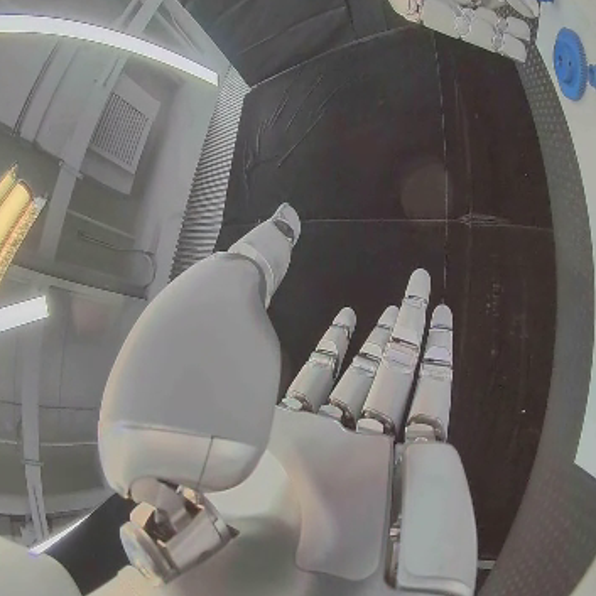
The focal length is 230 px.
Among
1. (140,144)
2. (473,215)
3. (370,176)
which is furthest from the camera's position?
(140,144)

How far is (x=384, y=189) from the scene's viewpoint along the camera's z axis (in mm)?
663

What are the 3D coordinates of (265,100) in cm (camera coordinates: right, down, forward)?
(-14.6, -79.8, 98.4)

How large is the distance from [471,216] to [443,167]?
0.480 feet

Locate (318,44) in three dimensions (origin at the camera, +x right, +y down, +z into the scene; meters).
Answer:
(0.124, -0.942, 0.819)

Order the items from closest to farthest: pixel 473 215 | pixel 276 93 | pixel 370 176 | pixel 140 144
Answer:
1. pixel 473 215
2. pixel 370 176
3. pixel 276 93
4. pixel 140 144

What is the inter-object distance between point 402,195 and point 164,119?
6.641 ft

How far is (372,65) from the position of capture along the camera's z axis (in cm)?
71.2

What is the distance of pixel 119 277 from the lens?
1.534m

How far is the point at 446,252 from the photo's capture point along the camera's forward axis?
0.557 metres

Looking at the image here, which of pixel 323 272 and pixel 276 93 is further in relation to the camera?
pixel 276 93

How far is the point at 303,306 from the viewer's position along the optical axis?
75.6cm

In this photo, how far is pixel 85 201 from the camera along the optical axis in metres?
1.128

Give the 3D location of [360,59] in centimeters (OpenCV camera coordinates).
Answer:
(28.5, -78.2, 74.0)

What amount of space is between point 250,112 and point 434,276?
1.061 m

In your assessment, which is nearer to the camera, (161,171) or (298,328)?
(298,328)

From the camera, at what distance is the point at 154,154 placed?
1.583 metres

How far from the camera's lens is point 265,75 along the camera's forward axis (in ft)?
3.219

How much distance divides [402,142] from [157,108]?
2.070 m

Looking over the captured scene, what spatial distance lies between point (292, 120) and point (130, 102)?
1690mm

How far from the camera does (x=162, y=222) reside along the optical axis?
1644 millimetres

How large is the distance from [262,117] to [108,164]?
154.4cm

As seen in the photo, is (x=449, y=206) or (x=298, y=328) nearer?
(x=449, y=206)
